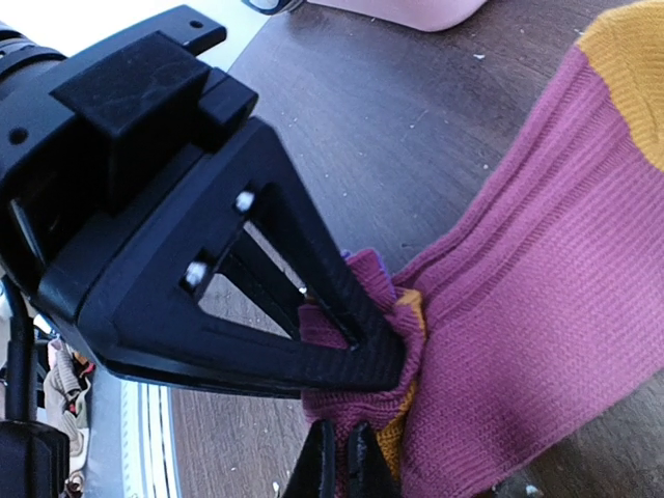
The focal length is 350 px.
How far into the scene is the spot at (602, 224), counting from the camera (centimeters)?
7.2 centimeters
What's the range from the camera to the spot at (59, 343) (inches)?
20.0 inches
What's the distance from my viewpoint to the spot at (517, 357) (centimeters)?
7.9 centimeters
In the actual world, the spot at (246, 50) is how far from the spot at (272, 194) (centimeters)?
50.7 centimeters
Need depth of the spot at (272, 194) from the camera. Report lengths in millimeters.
80 millimeters
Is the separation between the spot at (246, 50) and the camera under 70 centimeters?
yes
